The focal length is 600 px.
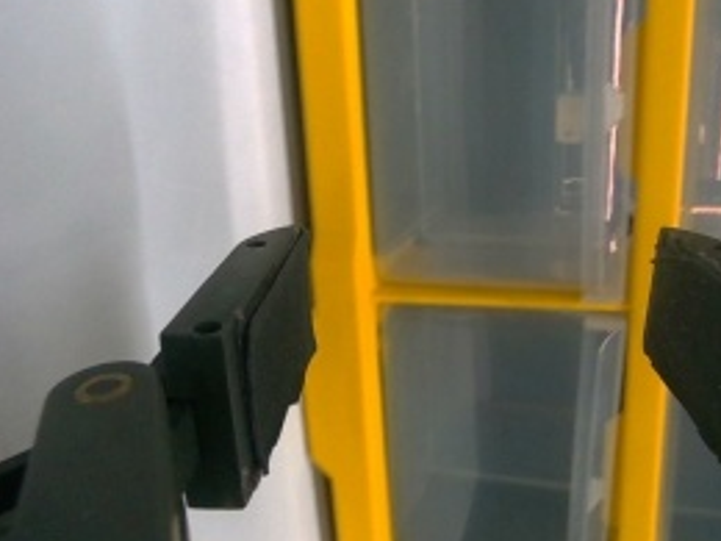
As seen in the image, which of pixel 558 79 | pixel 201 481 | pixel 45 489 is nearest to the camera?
pixel 45 489

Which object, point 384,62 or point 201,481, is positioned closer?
point 201,481

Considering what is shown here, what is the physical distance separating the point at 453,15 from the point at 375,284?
8.8cm

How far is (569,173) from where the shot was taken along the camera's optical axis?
0.565 ft

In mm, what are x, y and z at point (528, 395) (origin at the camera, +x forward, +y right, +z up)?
(197, 56, -42)

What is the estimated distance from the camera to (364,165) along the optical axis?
193mm

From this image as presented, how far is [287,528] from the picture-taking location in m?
0.21

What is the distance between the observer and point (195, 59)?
0.15 meters

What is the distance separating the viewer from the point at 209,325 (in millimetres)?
72

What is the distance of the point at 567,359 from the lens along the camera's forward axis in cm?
18.7

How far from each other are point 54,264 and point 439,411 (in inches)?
5.36

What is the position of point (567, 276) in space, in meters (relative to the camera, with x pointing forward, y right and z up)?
(0.180, 0.064, -0.002)

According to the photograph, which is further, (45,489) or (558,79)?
(558,79)

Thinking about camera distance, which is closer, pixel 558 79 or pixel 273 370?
pixel 273 370

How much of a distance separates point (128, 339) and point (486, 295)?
10.4cm

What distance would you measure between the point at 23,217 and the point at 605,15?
14.1 centimetres

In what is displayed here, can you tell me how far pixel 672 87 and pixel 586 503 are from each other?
132 millimetres

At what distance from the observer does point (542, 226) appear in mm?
180

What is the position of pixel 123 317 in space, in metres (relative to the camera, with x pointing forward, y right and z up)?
(0.133, -0.049, -0.010)

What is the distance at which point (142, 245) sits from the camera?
0.450 feet

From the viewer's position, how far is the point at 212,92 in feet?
0.52

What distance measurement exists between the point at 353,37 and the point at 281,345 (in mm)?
125

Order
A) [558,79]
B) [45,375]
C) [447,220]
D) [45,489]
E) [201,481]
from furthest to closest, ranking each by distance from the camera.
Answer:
[447,220], [558,79], [45,375], [201,481], [45,489]
